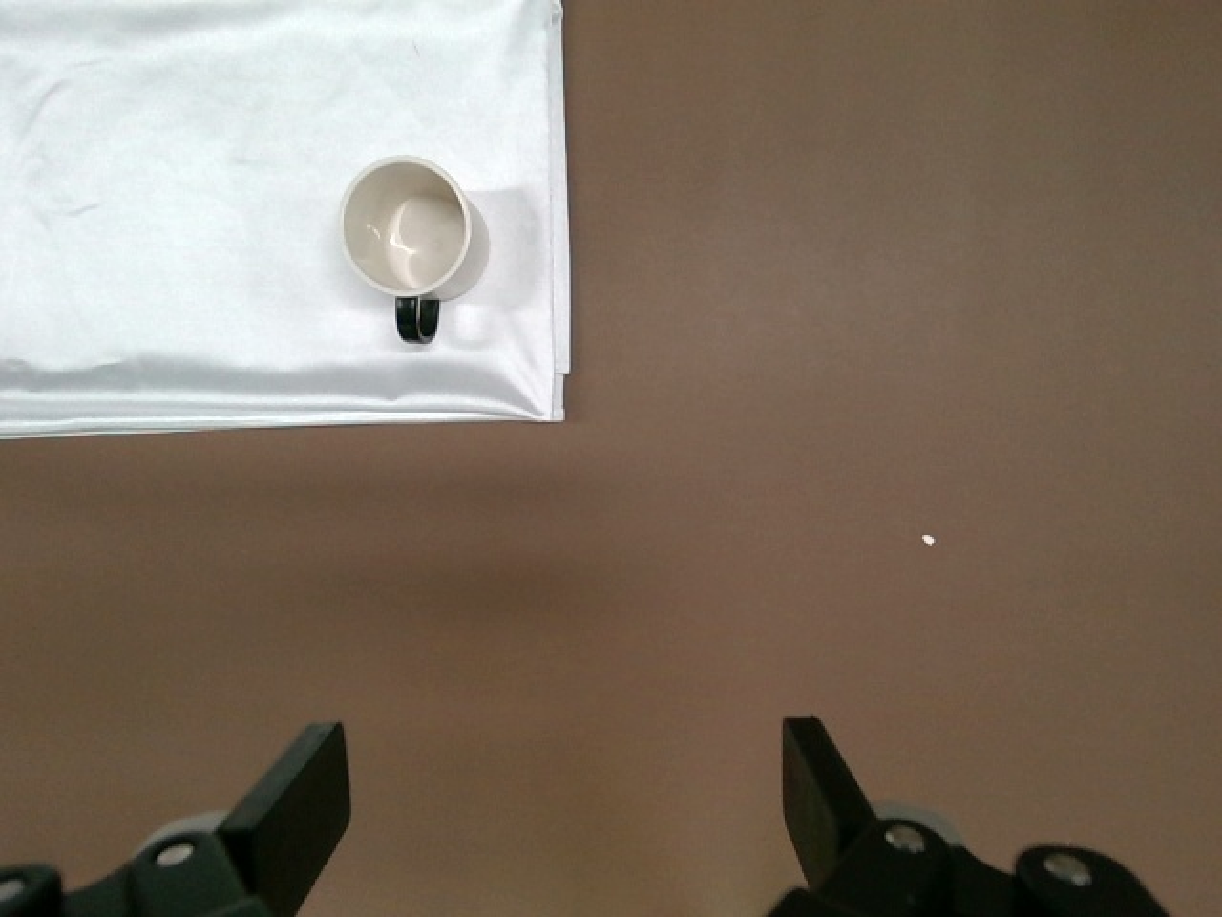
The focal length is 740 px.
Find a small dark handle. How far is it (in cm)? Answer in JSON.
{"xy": [417, 314], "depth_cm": 56.1}
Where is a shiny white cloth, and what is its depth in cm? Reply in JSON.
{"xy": [184, 138], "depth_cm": 59.3}
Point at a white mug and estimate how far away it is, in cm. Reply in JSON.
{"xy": [413, 230], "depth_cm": 59.4}
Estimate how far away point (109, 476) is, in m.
0.629
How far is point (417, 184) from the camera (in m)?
0.571
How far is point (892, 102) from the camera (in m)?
0.568
